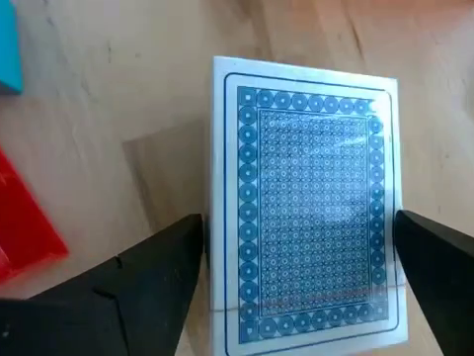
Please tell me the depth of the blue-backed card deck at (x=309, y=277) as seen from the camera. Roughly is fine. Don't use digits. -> Ninety-five millimetres
